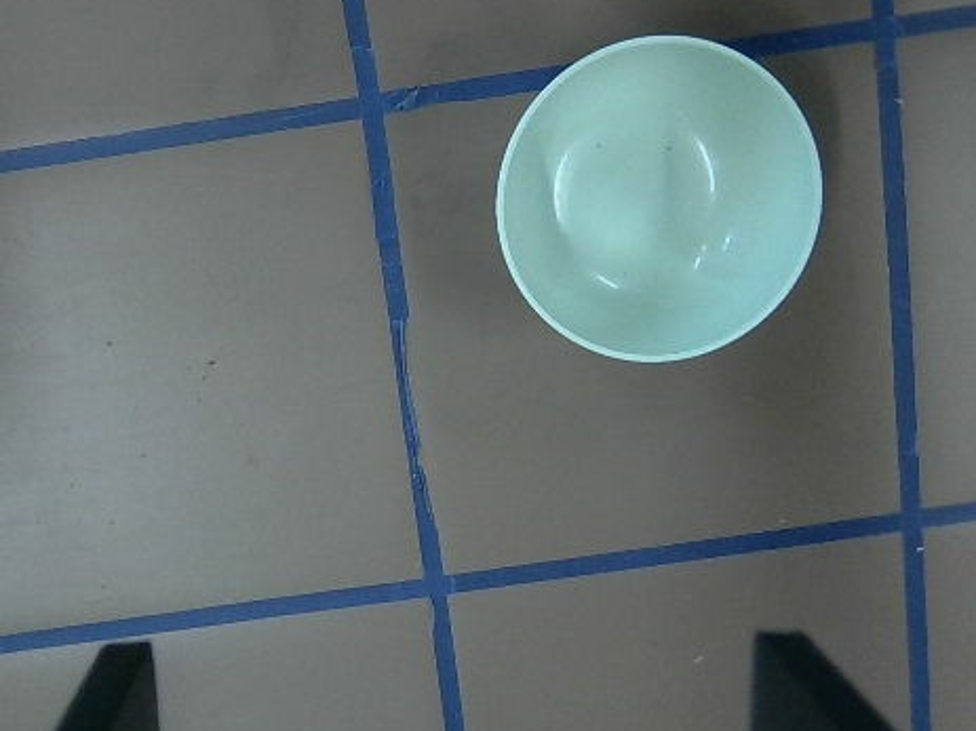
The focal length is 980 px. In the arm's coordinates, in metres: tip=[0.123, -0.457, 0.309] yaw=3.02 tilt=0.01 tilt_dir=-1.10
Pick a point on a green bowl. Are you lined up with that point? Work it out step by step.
Green bowl: at (658, 184)
Going straight down, the gripper lands at: (407, 359)
Gap right in the picture ≈ 0.119 m
Gap up in the picture ≈ 0.082 m
Picture right, in the arm's axes = (cos(yaw), sin(yaw)) = (cos(3.02), sin(3.02)) = (-0.993, 0.121)
Picture up, in the arm's axes = (-sin(yaw), cos(yaw)) = (-0.121, -0.993)
Move = gap right * picture right + gap up * picture up = 0.119 * (-0.993, 0.121) + 0.082 * (-0.121, -0.993) = (-0.128, -0.067) m
Target = tip + move = (0.123, -0.457) + (-0.128, -0.067) = (-0.005, -0.524) m
Distance to move = sqrt((-0.128)^2 + (-0.067)^2) = 0.144 m
Lined up (within 0.02 m)? 0.144 >= 0.02, so no
